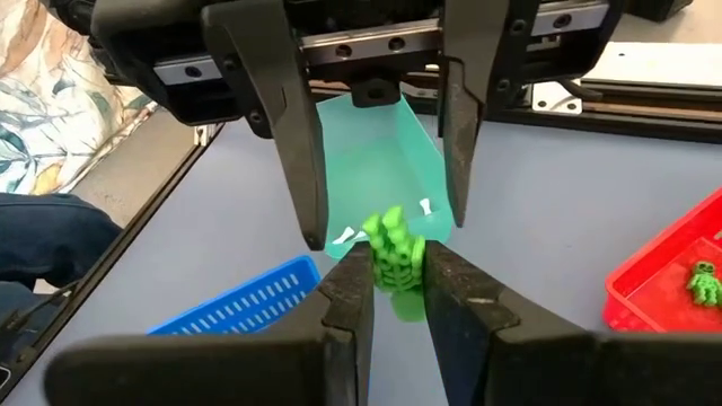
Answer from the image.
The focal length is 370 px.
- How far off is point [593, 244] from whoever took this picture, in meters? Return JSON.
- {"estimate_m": 0.323}
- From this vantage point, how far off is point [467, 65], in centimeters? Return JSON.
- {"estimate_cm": 11.6}
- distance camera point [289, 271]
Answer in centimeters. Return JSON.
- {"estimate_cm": 28.1}
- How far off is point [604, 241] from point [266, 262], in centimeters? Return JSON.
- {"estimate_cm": 31.3}
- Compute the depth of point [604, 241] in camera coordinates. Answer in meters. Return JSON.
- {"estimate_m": 0.323}
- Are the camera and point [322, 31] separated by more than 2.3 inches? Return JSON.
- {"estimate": true}
